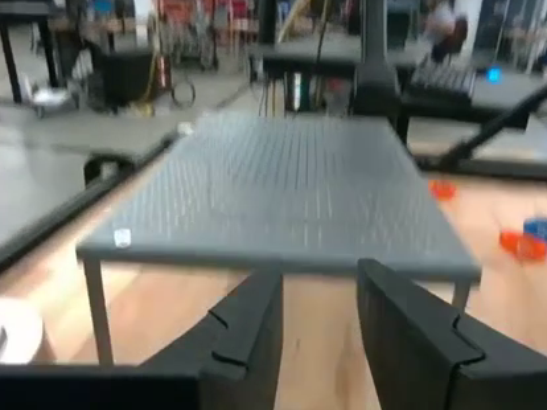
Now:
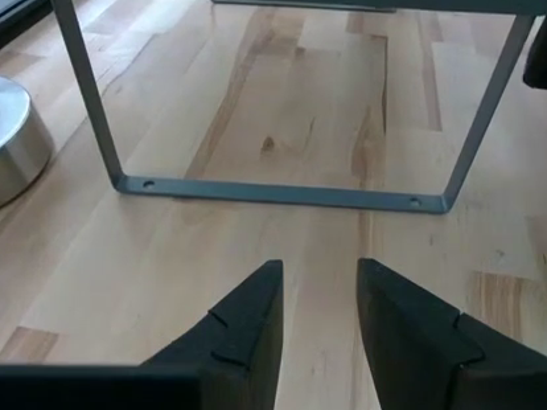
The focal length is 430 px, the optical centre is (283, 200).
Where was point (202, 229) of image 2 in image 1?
out of view
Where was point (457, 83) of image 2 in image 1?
hidden
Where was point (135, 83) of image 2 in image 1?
[138, 300]
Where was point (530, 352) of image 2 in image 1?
on the gripper
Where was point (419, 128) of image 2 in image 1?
hidden
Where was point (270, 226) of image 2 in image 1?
out of view
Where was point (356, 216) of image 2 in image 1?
out of view
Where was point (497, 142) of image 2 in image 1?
hidden
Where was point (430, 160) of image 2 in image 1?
hidden
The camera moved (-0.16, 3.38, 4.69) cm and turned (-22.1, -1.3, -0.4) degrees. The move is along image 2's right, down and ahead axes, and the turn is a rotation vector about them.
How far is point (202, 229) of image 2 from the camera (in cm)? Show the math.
Match in image 1: out of view, so can't triangulate
Depth by eye ≈ 25.5 cm
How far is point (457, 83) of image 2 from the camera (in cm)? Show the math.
Match in image 1: hidden, so can't triangulate
Depth by eye ≈ 37.6 cm
